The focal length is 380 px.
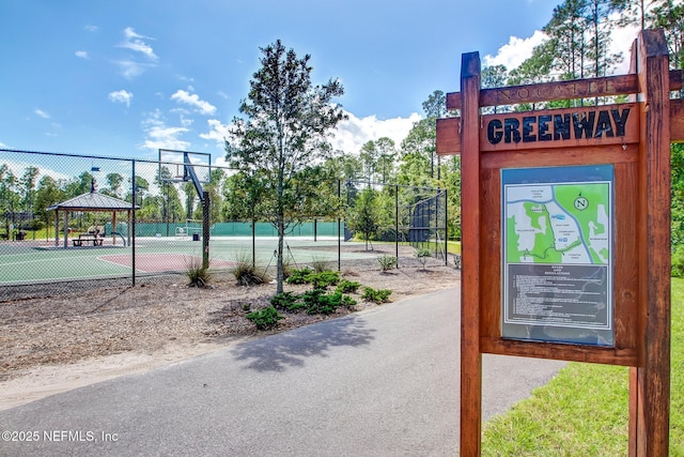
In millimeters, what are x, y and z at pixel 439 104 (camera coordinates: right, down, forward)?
(10997, -13942, 43250)

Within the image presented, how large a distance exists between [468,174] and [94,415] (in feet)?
11.1

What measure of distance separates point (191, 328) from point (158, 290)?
10.8ft

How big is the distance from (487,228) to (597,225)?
526 millimetres

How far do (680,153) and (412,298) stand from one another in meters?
9.46

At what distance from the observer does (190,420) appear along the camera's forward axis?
3.06m

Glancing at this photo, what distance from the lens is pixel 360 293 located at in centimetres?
866

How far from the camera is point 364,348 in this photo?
493 cm

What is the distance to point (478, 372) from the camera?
209cm

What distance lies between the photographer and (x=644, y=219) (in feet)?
6.11

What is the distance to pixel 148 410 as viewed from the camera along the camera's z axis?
127 inches

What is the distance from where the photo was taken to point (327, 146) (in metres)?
8.26

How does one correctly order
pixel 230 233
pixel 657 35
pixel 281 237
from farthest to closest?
pixel 230 233, pixel 281 237, pixel 657 35

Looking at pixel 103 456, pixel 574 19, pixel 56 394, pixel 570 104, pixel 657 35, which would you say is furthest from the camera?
pixel 574 19

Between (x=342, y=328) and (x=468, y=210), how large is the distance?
4180 millimetres

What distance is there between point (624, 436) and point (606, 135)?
2228 millimetres

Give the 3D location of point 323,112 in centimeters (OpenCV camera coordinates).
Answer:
(-39, -243, 811)

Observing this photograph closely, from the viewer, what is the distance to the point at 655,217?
1.82 m

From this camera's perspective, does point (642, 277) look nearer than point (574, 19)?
Yes

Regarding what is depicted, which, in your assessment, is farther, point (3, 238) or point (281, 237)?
point (3, 238)

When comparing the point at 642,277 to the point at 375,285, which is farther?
the point at 375,285

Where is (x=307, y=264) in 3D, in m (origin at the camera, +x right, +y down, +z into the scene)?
(-1.19, 1.25, 13.23)

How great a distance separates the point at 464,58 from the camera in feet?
6.97
